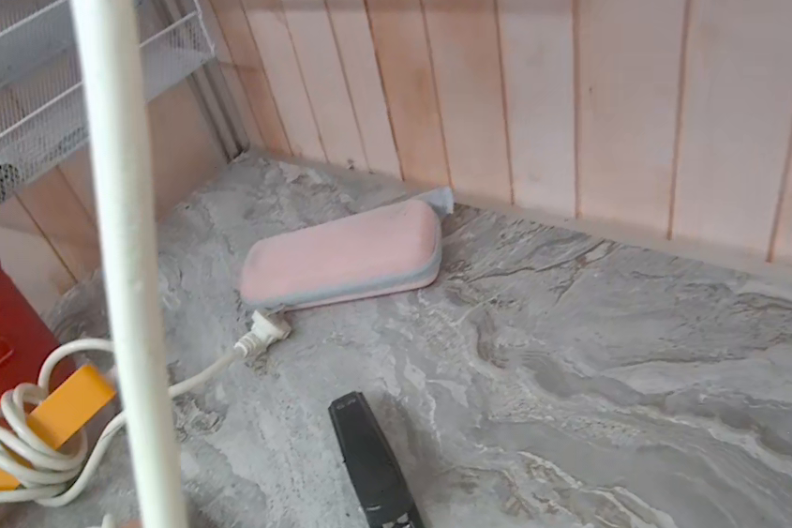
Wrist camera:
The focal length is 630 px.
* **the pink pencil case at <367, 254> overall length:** 170 millimetres
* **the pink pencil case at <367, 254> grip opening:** 70 millimetres
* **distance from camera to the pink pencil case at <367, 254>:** 510 millimetres
